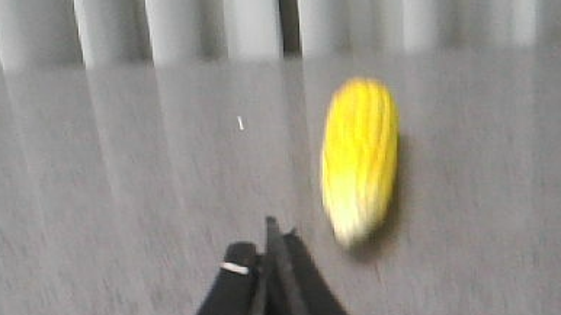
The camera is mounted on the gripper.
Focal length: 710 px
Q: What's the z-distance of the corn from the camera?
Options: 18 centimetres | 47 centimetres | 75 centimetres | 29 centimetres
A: 47 centimetres
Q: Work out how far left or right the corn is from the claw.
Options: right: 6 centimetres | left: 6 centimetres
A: right: 6 centimetres
